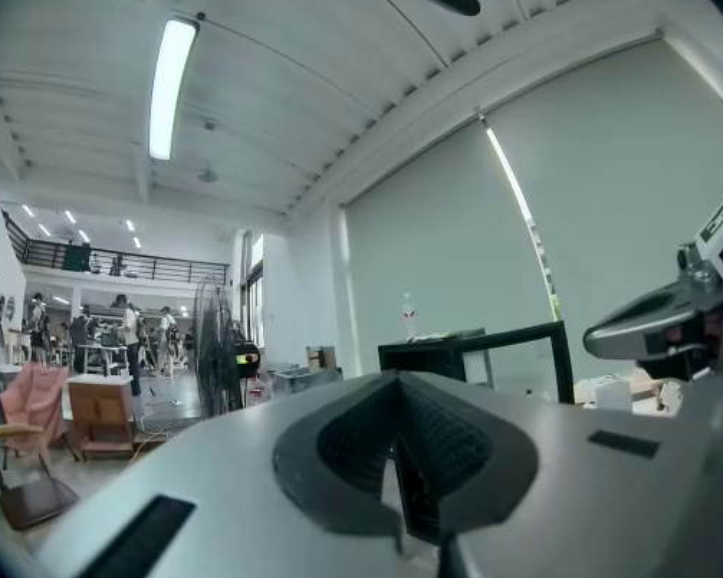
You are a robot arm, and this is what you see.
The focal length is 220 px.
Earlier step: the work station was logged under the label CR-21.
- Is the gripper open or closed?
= The gripper looks closed, with its black jaws meeting at the far end.
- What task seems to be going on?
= No clear task visible
- Estimate how far the spot at column 325, row 311 lies from the spot located at column 467, row 354 in the physical scene. Use feet. Number only.
= 6.3
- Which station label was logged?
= CR-21
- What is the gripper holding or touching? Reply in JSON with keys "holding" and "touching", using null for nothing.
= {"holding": null, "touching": null}
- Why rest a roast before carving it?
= Resting lets the juices settle back into the meat so it stays moist when cut.
